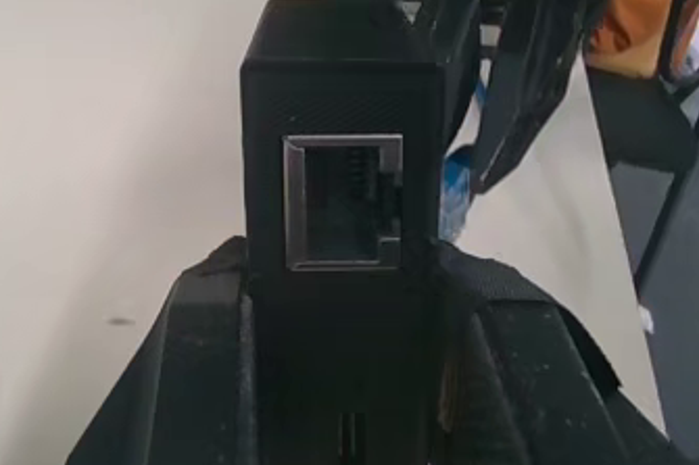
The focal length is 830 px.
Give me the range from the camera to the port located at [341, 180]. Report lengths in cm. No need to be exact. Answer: 9
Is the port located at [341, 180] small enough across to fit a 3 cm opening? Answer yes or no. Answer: yes
